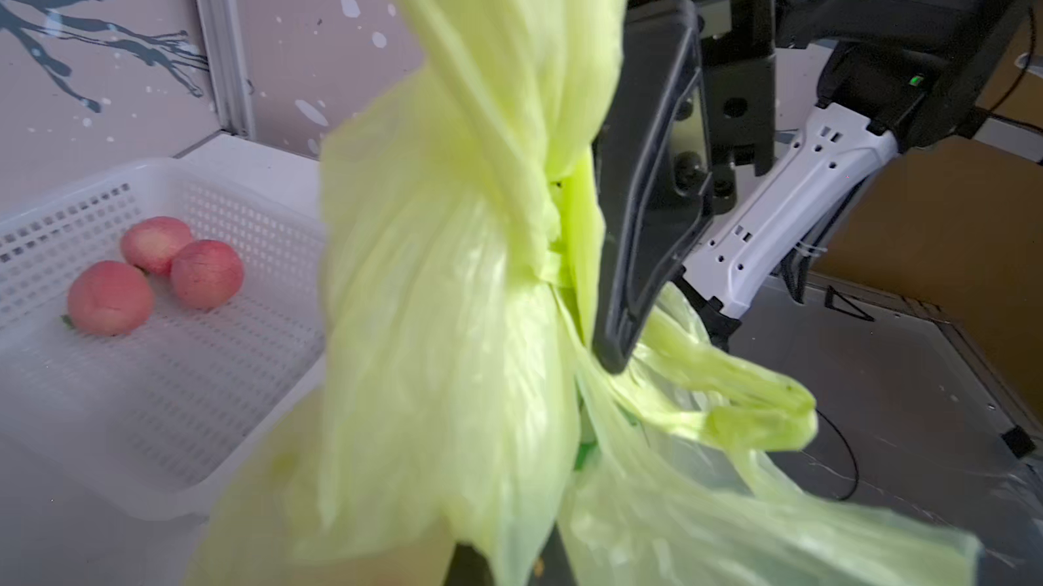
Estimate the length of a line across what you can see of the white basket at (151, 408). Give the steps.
Actual size: about 29.9 cm
Edges: (21, 439), (200, 175)
Apparent size = sqrt((200 - 21)^2 + (439 - 175)^2) = 319 px
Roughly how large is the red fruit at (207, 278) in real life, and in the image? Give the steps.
Actual size: about 6.8 cm
Edges: (207, 240), (207, 308)
Apparent size = 308 - 240 = 68 px
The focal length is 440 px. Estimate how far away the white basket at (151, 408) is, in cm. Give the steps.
Distance = focal length * actual size / apparent size = 440 * 29.9 / 319 = 41.2 cm
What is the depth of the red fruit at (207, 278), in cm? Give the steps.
Distance = focal length * actual size / apparent size = 440 * 6.8 / 68 = 44.0 cm
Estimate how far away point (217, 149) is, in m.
0.74
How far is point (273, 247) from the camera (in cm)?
50.0
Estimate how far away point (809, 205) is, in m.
0.39
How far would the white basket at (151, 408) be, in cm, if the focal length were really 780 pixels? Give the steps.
Distance = focal length * actual size / apparent size = 780 * 29.9 / 319 = 73.1 cm
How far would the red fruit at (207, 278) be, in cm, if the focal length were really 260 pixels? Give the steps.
Distance = focal length * actual size / apparent size = 260 * 6.8 / 68 = 26.0 cm
